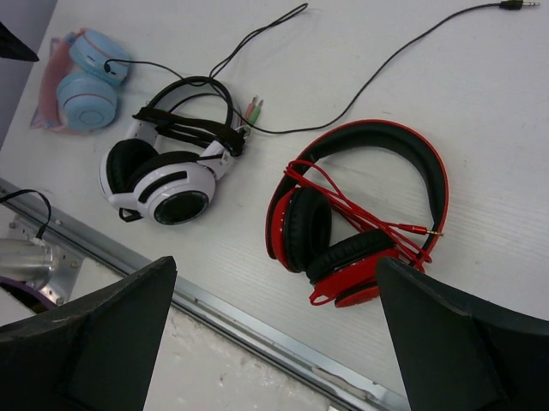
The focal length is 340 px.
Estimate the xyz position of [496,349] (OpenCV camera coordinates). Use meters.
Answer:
(0.044, 0.029, 0.068)

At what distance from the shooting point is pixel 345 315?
35.5cm

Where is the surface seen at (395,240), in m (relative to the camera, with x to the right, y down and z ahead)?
(0.100, 0.028, 0.290)

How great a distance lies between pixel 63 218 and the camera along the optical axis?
0.55m

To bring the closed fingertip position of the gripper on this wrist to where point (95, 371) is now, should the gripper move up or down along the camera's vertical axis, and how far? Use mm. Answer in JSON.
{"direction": "down", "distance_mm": 18}

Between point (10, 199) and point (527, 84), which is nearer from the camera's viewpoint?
point (527, 84)

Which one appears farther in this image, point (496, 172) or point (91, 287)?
point (91, 287)

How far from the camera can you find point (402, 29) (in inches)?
14.87

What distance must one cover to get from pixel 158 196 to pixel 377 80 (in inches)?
10.91

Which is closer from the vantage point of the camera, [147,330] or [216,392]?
[147,330]

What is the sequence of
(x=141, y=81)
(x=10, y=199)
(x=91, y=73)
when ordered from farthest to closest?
(x=10, y=199) > (x=141, y=81) > (x=91, y=73)

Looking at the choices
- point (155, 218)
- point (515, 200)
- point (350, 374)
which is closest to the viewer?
point (515, 200)

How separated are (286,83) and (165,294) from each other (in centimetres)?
35.2

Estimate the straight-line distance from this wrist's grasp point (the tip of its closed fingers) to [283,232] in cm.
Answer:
15.7

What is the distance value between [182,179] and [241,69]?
7.34 inches

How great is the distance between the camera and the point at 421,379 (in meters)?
0.10

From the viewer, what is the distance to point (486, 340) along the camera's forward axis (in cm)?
7.1

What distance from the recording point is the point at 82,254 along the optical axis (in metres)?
0.52

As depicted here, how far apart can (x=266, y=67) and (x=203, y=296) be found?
0.31 metres

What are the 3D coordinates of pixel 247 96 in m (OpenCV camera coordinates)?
(-0.041, -0.148, 0.446)

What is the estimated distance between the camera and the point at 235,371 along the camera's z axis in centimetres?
38.8

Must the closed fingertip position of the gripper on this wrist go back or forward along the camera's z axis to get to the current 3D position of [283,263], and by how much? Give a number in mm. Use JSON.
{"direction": "forward", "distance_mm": 171}

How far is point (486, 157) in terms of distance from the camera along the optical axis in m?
0.33

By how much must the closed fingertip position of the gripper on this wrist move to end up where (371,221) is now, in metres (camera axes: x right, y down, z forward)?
(0.085, -0.011, 0.154)

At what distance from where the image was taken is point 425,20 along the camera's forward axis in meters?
0.37

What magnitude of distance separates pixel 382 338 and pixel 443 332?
273 mm

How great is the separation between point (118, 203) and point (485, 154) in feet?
1.27
